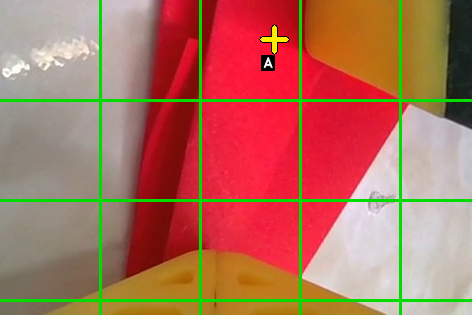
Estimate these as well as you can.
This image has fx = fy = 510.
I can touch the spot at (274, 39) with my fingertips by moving 1cm to the right, 3cm up and 4cm forward.
